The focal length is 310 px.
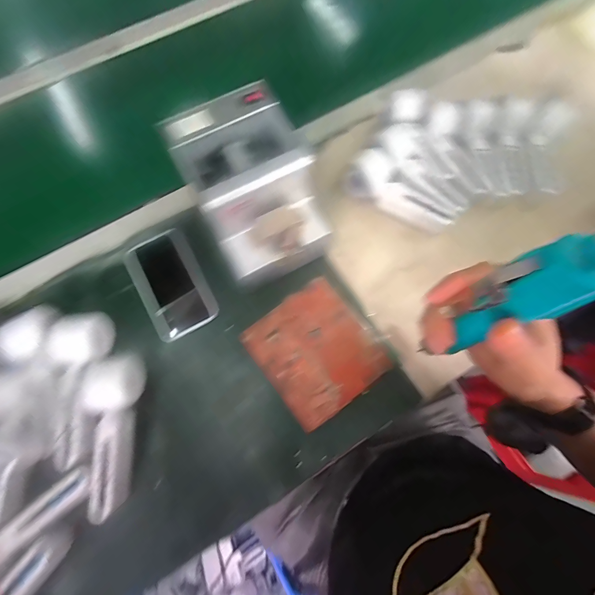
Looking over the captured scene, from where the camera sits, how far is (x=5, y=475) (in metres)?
0.317

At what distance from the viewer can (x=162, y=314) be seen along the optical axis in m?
0.418

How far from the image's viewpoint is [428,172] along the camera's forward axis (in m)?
0.442

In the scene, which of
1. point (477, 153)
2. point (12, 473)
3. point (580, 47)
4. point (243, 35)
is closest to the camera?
point (12, 473)

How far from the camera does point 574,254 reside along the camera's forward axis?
0.159 m

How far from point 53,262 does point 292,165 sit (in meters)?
0.383

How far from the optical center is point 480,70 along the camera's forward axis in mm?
554

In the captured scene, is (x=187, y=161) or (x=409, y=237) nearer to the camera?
(x=187, y=161)

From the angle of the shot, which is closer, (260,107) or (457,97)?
(260,107)

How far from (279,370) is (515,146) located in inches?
18.23

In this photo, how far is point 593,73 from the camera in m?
0.533

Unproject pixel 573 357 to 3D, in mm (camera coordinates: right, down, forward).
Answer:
(644, 140, 725)

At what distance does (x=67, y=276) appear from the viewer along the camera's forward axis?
1.468 feet

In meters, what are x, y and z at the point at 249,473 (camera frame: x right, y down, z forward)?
(-0.062, 0.225, 0.398)

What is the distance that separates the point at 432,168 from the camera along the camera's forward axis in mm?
444

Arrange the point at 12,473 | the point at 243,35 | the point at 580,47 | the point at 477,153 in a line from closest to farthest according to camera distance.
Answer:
1. the point at 12,473
2. the point at 477,153
3. the point at 580,47
4. the point at 243,35

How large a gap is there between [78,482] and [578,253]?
48.2cm

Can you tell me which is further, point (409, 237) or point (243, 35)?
point (243, 35)

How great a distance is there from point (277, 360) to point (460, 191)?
0.344 metres

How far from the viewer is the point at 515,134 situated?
0.454 m

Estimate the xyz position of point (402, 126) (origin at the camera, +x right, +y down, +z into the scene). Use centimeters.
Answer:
(15.4, -25.1, 45.7)

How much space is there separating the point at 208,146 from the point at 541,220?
0.480 m

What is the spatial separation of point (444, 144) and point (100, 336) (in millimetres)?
534
